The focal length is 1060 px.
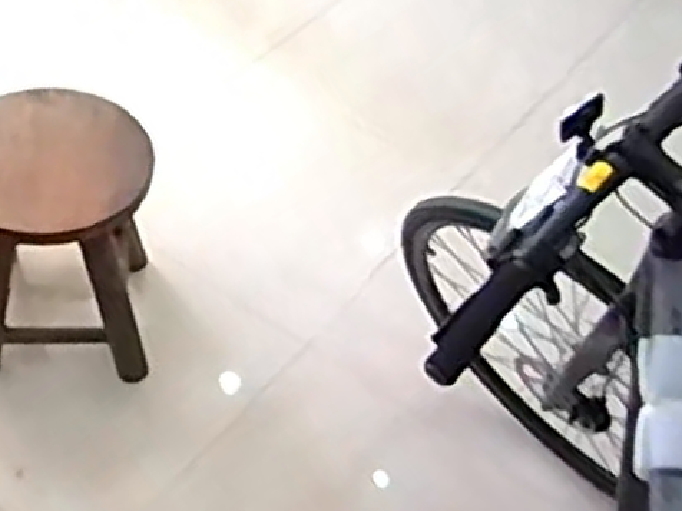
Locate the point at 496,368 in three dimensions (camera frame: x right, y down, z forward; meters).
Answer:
(0.286, 0.210, 1.999)

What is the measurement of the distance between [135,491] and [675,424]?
1006mm

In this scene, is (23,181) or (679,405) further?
(23,181)

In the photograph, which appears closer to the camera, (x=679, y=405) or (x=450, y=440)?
(x=679, y=405)

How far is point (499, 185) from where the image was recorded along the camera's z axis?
7.919ft

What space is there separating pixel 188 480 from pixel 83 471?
7.11 inches

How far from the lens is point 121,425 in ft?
6.08

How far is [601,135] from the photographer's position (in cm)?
108.7

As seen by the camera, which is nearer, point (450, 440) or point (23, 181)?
point (23, 181)

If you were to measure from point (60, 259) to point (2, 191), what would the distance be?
533mm

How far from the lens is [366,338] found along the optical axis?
200.2cm

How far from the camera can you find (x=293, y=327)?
6.681 feet

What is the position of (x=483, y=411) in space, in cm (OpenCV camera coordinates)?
(25.9, 28.6, 197.1)

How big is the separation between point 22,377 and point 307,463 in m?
0.56

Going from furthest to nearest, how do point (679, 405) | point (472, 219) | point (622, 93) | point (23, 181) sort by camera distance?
1. point (622, 93)
2. point (23, 181)
3. point (472, 219)
4. point (679, 405)

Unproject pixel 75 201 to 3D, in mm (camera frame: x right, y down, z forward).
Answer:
(-428, -88, 1687)

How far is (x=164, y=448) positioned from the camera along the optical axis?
1824 mm

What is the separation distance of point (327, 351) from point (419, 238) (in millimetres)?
406

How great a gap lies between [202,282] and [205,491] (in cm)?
48.5

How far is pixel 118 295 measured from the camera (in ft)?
5.92

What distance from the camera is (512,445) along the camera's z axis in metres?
1.94

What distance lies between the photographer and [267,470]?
1.80m

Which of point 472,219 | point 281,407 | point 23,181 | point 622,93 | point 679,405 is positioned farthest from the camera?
point 622,93
